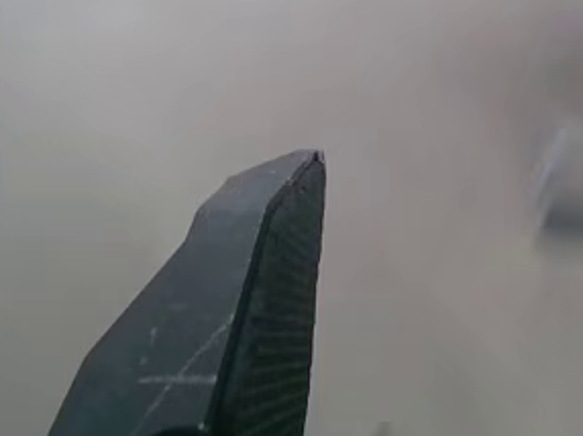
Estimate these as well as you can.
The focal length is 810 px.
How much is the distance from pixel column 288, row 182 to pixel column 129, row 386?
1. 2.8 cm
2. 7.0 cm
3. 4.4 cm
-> 1.
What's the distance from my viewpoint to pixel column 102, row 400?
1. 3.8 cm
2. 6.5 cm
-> 2.
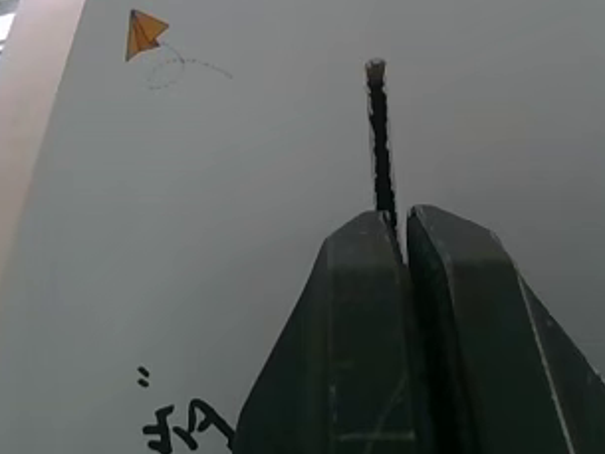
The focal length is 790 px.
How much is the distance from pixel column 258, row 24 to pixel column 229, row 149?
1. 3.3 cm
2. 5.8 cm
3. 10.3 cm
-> 1.
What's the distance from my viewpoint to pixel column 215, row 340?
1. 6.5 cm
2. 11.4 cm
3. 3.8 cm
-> 2.
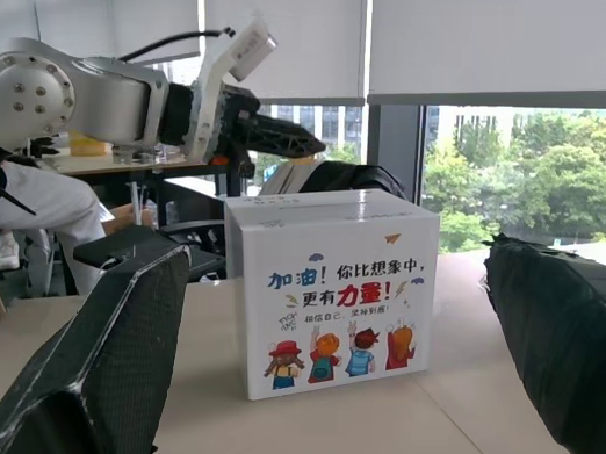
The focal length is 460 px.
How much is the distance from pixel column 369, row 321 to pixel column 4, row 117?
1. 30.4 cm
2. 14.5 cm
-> 1.
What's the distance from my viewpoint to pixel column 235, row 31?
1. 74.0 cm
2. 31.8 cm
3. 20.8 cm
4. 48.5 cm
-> 2.
